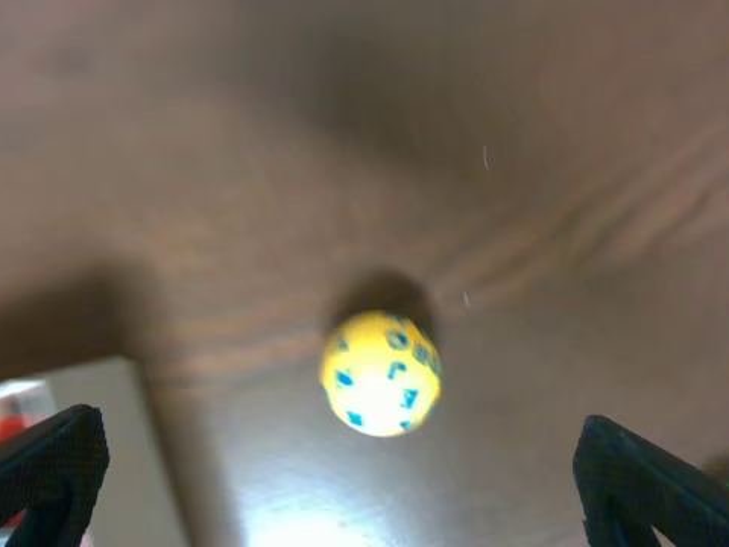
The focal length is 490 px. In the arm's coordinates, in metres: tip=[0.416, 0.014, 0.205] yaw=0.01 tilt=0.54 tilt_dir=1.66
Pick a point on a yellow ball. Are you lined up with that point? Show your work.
Yellow ball: at (378, 366)
Going straight down, the gripper lands at: (348, 374)
Gap right in the picture ≈ 0.015 m
Gap up in the picture ≈ 0.005 m
Picture right, in the arm's axes = (cos(yaw), sin(yaw)) = (cos(0.01), sin(0.01)) = (1.000, 0.010)
Picture up, in the arm's axes = (-sin(yaw), cos(yaw)) = (-0.010, 1.000)
Move = gap right × picture right + gap up × picture up = 0.015 × (1.000, 0.010) + 0.005 × (-0.010, 1.000) = (0.015, 0.005) m
Goal = tip + move = (0.416, 0.014) + (0.015, 0.005) = (0.431, 0.019) m
Distance to move = √(0.015² + 0.005²) = 0.016 m
Lined up (within 0.02 m)? 0.016 < 0.02, so yes
